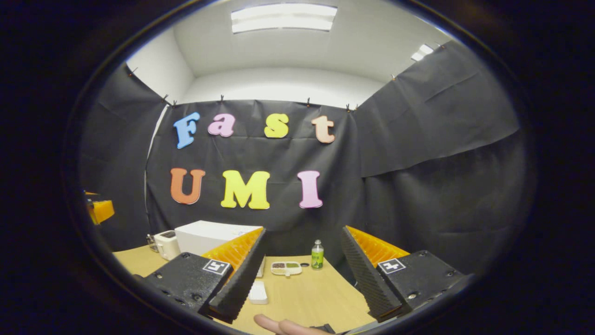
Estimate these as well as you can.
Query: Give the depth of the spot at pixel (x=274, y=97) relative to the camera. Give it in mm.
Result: approx. 1276 mm
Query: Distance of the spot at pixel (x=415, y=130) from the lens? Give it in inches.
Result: approx. 24.4 in
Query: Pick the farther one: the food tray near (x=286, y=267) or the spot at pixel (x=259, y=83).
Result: the spot at pixel (x=259, y=83)
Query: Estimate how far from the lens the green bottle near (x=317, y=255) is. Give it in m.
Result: approx. 0.639 m
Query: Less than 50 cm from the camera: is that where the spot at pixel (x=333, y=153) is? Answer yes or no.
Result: no
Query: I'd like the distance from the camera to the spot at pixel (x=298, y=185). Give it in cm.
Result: approx. 106.7 cm
